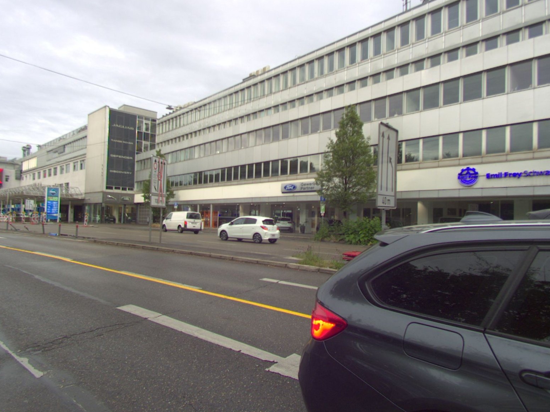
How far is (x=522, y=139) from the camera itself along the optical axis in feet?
80.9

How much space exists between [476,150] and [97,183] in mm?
53820

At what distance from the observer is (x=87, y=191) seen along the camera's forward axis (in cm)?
6006

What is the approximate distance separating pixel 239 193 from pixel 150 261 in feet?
95.3

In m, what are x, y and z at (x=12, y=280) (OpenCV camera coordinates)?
(-5.58, 1.55, 7.10)

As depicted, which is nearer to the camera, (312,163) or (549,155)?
(549,155)

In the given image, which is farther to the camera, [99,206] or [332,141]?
[99,206]

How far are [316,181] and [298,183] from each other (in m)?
1.97

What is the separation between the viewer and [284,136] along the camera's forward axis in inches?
1551

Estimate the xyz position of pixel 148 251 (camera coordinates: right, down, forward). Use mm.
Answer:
(-4915, 1696, 13357)

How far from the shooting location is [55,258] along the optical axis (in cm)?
1072

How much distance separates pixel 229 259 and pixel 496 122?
1957 centimetres

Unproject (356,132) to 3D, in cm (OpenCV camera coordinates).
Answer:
(569, -511, 2580)

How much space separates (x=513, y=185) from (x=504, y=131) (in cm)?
544

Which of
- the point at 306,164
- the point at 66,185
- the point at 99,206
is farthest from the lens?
the point at 66,185

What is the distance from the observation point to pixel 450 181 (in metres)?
24.0

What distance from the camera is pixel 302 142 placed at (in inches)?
1296

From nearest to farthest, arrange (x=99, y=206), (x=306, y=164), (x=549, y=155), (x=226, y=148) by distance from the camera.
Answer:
(x=549, y=155), (x=306, y=164), (x=226, y=148), (x=99, y=206)

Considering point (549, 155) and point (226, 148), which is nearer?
point (549, 155)

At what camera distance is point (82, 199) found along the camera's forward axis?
60445mm

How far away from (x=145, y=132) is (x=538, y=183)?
61229 millimetres

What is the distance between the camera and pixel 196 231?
30.4 meters

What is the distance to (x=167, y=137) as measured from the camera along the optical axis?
60.1 m
